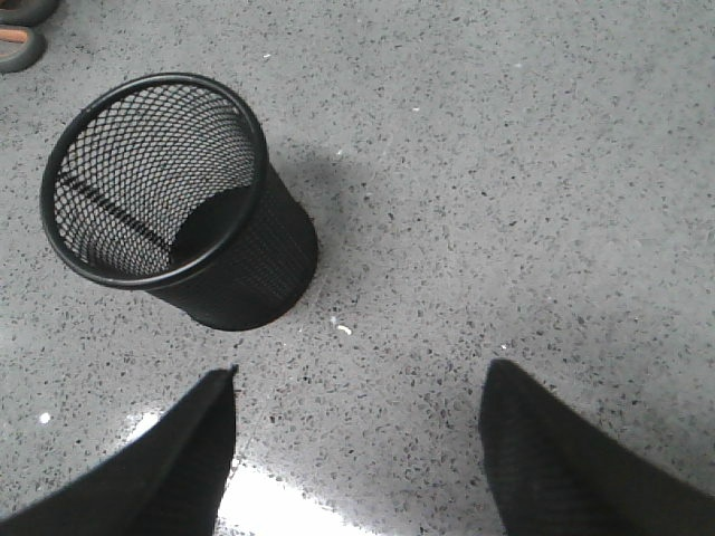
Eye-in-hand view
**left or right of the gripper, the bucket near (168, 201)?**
left

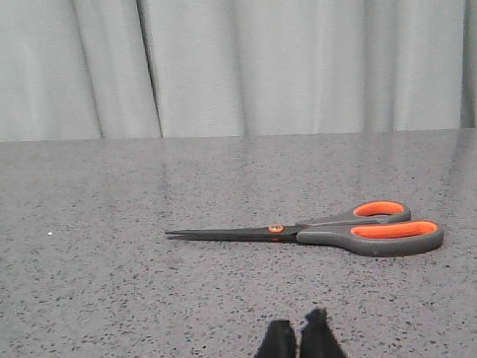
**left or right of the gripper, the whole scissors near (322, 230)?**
right

